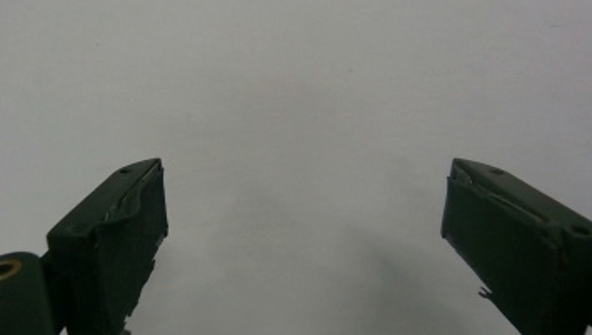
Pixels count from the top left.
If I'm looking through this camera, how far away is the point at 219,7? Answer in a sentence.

It's roughly 17.7 centimeters from the lens.

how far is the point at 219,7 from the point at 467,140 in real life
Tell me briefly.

Looks like 13.1 centimeters.

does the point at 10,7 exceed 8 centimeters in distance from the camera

yes

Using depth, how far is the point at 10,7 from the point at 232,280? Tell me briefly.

Roughly 17.4 centimeters in a straight line.

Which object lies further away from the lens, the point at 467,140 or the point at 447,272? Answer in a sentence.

The point at 467,140 is further.

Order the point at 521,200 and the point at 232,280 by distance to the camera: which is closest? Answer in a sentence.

The point at 521,200 sits closer.

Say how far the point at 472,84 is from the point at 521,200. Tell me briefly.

About 10.8 centimeters.

